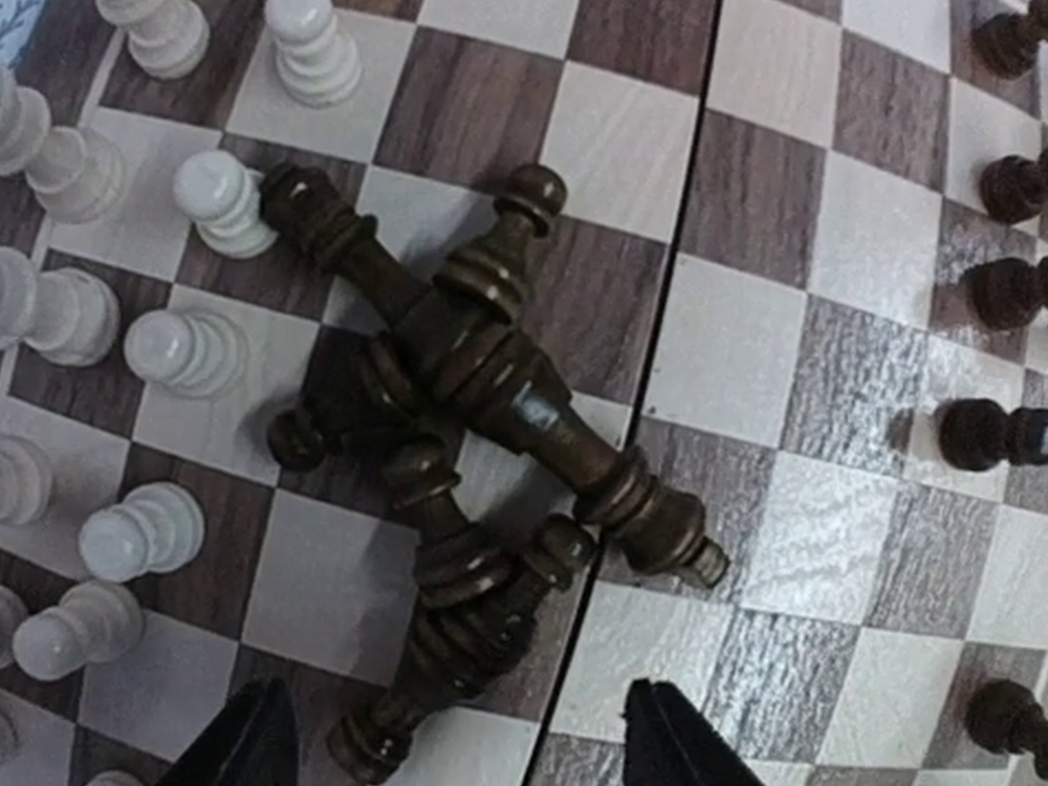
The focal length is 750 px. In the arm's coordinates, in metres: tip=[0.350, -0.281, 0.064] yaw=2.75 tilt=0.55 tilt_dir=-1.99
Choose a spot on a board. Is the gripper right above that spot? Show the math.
Board: pixel (751, 313)
Spot straight below the gripper: (459, 672)
Error right in the image ~ 0.054 m
Error up in the image ~ 0.060 m
Image right, in the arm's axes = (cos(yaw), sin(yaw)) = (cos(2.75), sin(2.75)) = (-0.924, 0.382)
Image up, in the arm's axes = (-sin(yaw), cos(yaw)) = (-0.382, -0.924)
Move = error right * image right + error up * image up = 0.054 * (-0.924, 0.382) + 0.060 * (-0.382, -0.924) = (-0.073, -0.035) m
Goal = tip + move = (0.350, -0.281) + (-0.073, -0.035) = (0.277, -0.316) m
Length of the move = sqrt((-0.073)**2 + (-0.035)**2) = 0.081 m
Lined up (within 0.02 m)? 0.081 >= 0.02, so no
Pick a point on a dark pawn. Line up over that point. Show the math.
Dark pawn: pixel (1005, 721)
Spot straight below the gripper: (459, 672)
Error right in the image ~ 0.116 m
Error up in the image ~ -0.028 m
Image right, in the arm's axes = (cos(yaw), sin(yaw)) = (cos(2.75), sin(2.75)) = (-0.924, 0.382)
Image up, in the arm's axes = (-sin(yaw), cos(yaw)) = (-0.382, -0.924)
Move = error right * image right + error up * image up = 0.116 * (-0.924, 0.382) + (-0.028) * (-0.382, -0.924) = (-0.096, 0.070) m
Goal = tip + move = (0.350, -0.281) + (-0.096, 0.070) = (0.254, -0.211) m
Length of the move = sqrt((-0.096)**2 + 0.070**2) = 0.119 m
Lined up before moving (within 0.02 m)? 0.119 >= 0.02, so no
